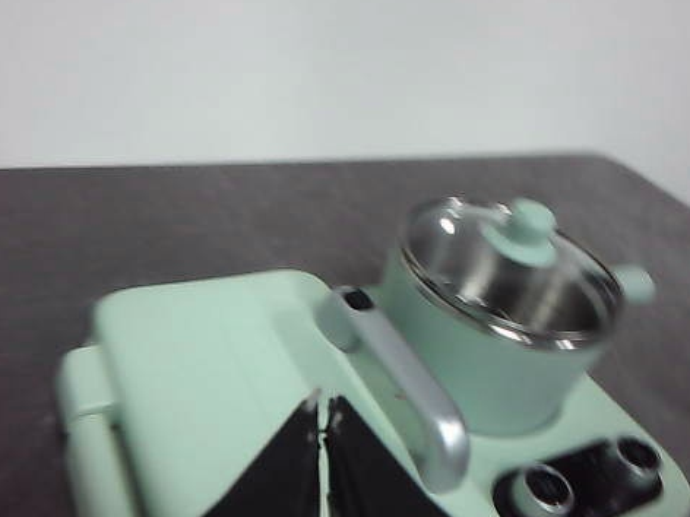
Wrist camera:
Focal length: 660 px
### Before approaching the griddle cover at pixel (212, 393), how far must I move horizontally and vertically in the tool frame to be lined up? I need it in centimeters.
6.4cm to the left; 13.1cm down

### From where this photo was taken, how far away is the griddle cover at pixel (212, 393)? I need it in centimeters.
Around 37.5cm

